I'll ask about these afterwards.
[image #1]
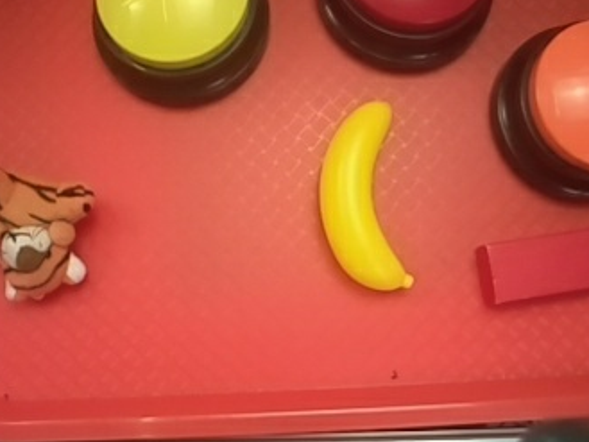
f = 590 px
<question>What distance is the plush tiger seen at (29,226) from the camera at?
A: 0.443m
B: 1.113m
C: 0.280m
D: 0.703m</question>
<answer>C</answer>
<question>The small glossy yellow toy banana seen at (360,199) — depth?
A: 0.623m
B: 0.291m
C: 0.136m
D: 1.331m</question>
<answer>B</answer>
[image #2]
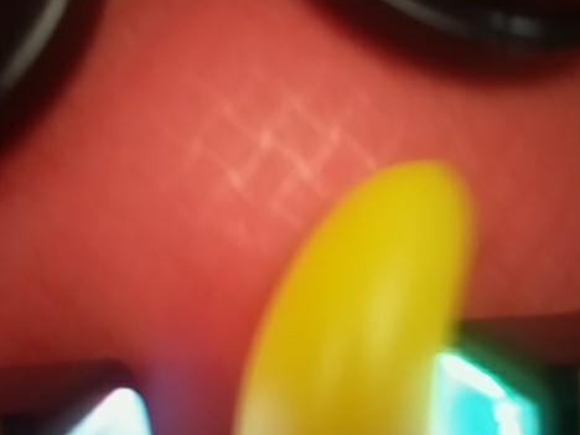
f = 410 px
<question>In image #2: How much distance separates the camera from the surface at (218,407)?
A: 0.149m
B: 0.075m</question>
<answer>B</answer>
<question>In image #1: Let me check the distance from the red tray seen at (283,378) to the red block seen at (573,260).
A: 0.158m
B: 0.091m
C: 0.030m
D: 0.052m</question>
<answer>A</answer>
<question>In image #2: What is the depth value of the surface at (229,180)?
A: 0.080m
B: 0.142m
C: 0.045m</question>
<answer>A</answer>
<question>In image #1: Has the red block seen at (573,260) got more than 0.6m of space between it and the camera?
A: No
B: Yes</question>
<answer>A</answer>
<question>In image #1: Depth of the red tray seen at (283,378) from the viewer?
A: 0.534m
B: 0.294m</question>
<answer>B</answer>
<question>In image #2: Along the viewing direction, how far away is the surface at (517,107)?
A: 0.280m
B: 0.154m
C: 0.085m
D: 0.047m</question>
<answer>C</answer>
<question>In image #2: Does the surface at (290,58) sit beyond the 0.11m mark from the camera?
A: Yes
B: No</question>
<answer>B</answer>
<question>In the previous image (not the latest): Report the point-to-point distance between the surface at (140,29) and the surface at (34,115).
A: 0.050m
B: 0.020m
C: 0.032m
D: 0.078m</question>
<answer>D</answer>
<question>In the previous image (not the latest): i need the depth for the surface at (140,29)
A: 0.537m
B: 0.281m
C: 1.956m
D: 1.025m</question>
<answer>B</answer>
